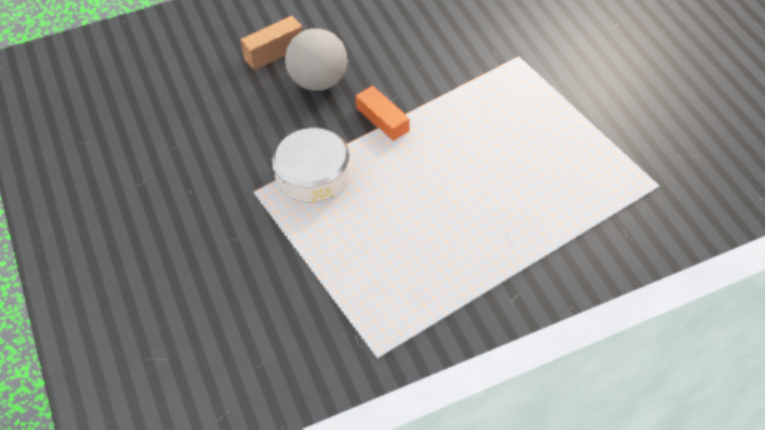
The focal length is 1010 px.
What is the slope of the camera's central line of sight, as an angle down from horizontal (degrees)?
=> Around 53 degrees.
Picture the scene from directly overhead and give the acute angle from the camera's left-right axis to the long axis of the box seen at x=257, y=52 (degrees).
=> Around 34 degrees.
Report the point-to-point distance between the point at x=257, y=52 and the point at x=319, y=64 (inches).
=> Around 4.1 inches.
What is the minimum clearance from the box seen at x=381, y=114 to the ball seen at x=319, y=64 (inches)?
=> Around 1.3 inches.
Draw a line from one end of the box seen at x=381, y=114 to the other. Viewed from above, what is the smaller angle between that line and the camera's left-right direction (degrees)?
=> Around 52 degrees.
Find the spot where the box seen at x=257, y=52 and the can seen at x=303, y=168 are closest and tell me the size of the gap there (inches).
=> Around 5.8 inches.
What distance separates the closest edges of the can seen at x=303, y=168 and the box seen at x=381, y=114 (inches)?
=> Around 2.2 inches.
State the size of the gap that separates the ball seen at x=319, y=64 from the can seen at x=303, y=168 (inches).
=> Around 2.8 inches.
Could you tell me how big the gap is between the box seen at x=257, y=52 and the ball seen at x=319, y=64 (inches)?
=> Around 1.1 inches.
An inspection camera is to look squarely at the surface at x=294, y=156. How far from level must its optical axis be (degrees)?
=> Around 90 degrees.
